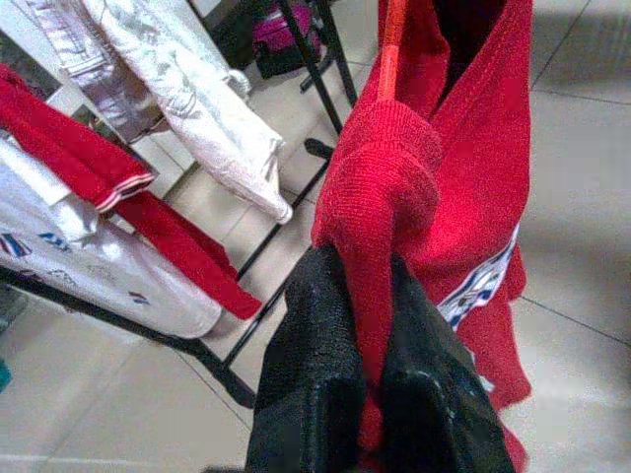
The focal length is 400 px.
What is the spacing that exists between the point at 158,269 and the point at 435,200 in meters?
0.714

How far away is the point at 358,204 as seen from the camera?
2.47 inches

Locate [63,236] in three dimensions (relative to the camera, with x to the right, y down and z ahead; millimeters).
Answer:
(-376, -6, 583)

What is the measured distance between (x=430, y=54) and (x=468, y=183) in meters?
0.037

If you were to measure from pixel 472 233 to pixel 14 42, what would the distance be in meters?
1.170

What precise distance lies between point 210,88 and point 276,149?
158mm

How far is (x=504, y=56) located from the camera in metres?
0.111

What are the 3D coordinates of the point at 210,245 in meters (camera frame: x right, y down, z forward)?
(-0.237, 0.011, 0.871)

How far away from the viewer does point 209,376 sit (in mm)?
996

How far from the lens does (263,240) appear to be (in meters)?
1.124

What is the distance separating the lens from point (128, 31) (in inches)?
18.66

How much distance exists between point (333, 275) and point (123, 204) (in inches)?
25.94

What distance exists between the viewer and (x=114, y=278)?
0.692 metres

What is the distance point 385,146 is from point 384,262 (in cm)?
1.9

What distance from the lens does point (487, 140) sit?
11.6cm

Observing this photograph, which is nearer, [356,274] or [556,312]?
[356,274]

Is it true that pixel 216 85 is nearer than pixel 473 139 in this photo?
No

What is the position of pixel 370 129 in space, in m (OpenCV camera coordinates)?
(0.009, -0.019, 0.069)

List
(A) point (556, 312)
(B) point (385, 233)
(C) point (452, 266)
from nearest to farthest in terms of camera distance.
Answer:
1. (B) point (385, 233)
2. (C) point (452, 266)
3. (A) point (556, 312)

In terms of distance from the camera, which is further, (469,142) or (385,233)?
(469,142)

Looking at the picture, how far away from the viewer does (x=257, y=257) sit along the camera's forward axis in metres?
1.111

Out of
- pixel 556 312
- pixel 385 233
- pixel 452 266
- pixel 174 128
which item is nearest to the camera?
pixel 385 233

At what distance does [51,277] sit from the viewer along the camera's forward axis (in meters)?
0.666
